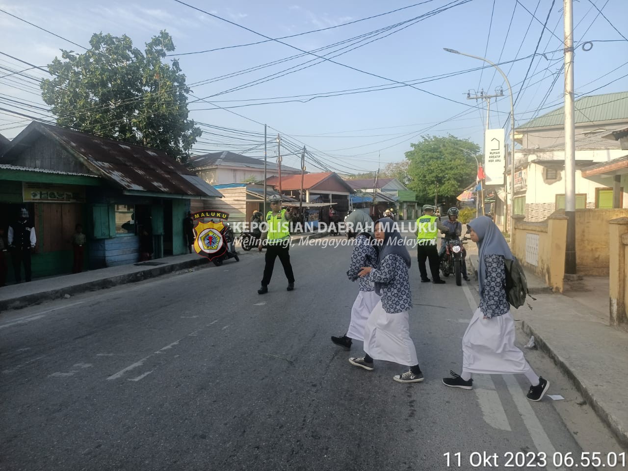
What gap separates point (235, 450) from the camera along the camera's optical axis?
10.7 ft

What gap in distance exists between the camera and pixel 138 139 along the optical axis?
24.2m

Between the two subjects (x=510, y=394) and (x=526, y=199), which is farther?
(x=526, y=199)

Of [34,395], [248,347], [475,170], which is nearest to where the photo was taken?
[34,395]

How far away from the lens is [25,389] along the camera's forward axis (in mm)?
4453

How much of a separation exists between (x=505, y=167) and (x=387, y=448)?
26939 mm

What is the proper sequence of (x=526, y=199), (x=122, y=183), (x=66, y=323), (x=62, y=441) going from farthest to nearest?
(x=526, y=199) → (x=122, y=183) → (x=66, y=323) → (x=62, y=441)

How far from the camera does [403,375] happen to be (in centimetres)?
463

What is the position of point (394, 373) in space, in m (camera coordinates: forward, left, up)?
(4.88, -0.84, -1.45)

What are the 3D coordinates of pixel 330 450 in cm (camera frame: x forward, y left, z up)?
(328, -12, -152)

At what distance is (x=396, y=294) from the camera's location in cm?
461

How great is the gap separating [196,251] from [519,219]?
11.6 metres

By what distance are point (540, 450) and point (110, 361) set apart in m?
4.36

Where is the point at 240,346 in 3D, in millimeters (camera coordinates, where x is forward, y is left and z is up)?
(5719, 905, -1371)

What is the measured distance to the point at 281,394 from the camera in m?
4.24

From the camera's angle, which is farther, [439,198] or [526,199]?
[439,198]

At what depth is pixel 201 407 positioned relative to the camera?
3959 millimetres

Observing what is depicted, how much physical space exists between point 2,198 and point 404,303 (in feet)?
34.9

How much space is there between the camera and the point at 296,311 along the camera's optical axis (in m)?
7.72

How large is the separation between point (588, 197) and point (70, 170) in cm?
1929

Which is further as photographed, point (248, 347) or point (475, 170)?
point (475, 170)

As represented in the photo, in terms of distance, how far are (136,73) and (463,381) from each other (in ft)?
79.3

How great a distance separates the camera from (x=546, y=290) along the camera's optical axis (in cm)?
947
